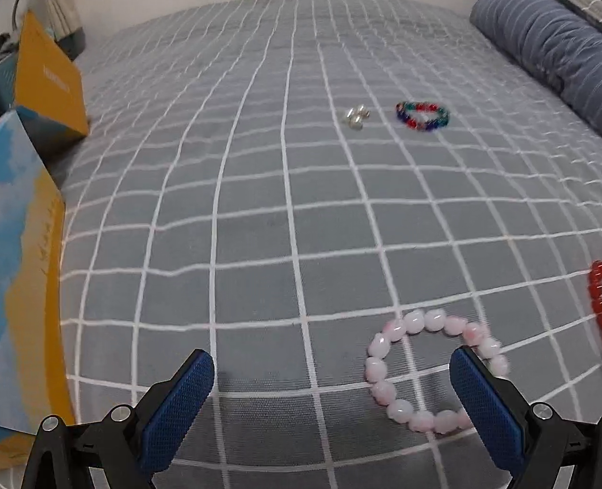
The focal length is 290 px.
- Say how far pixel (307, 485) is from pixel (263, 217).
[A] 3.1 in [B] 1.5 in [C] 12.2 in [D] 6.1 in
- [D] 6.1 in
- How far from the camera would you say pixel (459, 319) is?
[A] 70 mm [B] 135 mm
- [B] 135 mm
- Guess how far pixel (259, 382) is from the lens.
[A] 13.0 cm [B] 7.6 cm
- [A] 13.0 cm
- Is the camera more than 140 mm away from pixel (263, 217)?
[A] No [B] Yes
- [B] Yes
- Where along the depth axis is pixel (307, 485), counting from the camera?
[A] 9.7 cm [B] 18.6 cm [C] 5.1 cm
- [A] 9.7 cm
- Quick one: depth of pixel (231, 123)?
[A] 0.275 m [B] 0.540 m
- [A] 0.275 m
